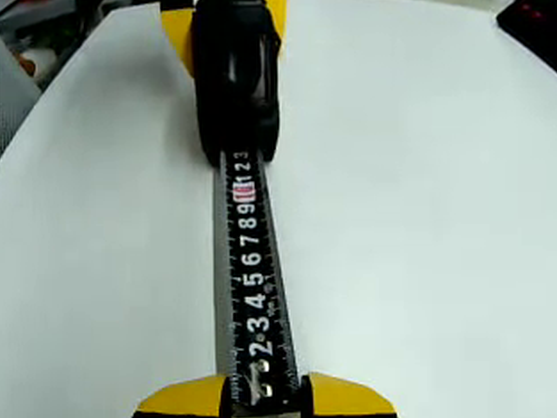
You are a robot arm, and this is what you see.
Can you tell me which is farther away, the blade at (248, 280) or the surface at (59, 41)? the surface at (59, 41)
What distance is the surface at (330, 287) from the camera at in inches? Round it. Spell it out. six inches
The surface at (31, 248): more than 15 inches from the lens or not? no
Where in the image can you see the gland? not in this picture
